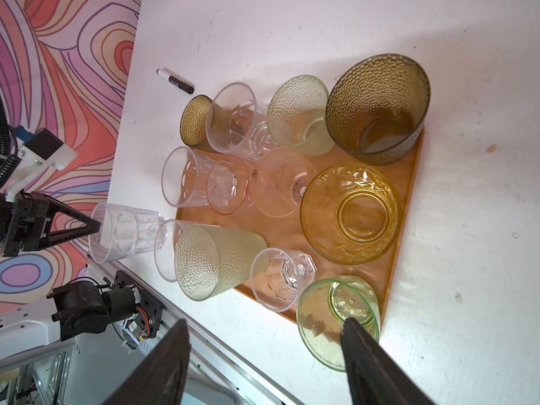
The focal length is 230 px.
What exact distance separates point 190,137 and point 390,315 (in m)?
0.343

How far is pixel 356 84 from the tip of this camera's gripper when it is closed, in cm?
21.0

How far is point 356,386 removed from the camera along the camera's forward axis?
0.083m

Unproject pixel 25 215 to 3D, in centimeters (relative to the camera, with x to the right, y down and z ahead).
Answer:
(-28.8, 1.4, 25.5)

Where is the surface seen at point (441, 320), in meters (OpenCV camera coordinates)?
(0.169, 0.109, 0.230)

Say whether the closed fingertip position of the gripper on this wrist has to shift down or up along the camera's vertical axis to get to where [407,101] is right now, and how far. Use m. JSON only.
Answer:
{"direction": "up", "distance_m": 0.140}

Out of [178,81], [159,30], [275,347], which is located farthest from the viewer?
[159,30]

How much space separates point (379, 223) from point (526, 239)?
11.4cm

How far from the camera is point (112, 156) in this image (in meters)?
0.687

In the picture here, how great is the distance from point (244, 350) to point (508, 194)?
36.4 cm

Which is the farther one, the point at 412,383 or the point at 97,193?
the point at 97,193

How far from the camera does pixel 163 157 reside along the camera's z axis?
0.510m

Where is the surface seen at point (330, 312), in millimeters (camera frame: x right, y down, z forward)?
(73, 126, 280)

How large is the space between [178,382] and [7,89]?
0.774 metres

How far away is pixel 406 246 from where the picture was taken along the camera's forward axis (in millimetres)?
251

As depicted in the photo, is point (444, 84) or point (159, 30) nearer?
point (444, 84)

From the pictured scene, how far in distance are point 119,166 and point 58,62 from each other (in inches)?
10.91

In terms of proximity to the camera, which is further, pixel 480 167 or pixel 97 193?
pixel 97 193

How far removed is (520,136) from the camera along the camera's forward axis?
0.213 m

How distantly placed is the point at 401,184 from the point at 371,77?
11.3 cm

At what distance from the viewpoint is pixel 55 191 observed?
0.599 metres

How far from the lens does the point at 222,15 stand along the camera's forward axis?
44.2cm

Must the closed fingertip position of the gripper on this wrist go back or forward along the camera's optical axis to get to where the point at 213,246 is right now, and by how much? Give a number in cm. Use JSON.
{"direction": "forward", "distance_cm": 14.9}

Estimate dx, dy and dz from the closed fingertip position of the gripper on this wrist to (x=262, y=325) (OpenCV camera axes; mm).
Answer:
(-7, 120, 243)

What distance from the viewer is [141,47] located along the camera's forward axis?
0.613 m

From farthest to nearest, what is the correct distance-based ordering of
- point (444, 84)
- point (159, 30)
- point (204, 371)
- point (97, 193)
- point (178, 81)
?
point (97, 193)
point (159, 30)
point (178, 81)
point (204, 371)
point (444, 84)

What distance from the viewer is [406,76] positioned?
7.46 inches
